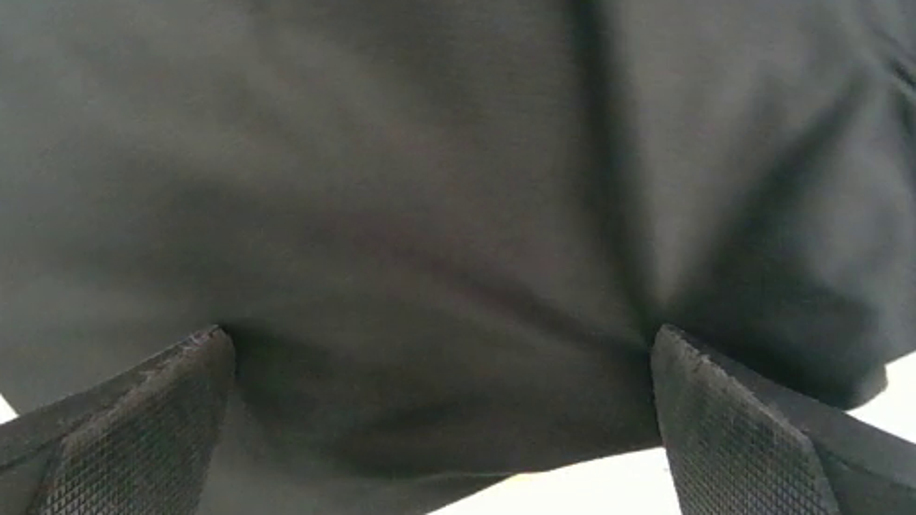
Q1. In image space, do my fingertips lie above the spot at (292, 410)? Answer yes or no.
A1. yes

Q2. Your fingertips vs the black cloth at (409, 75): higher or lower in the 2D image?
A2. lower

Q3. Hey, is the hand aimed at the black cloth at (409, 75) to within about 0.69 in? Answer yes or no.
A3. no

